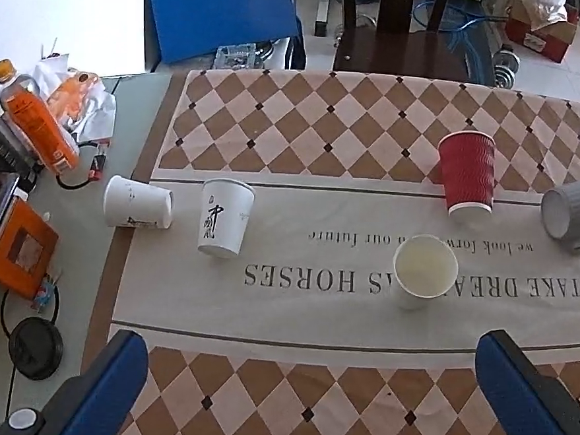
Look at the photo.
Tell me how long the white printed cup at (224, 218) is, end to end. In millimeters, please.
approx. 98 mm
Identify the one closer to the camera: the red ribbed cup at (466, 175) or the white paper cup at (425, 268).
the white paper cup
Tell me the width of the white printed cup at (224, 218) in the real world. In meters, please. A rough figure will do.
approx. 0.06 m
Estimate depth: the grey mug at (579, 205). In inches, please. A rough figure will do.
approx. 19 in
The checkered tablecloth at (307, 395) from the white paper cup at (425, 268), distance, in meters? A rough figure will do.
approx. 0.20 m
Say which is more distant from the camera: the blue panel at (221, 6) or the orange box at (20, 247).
the blue panel
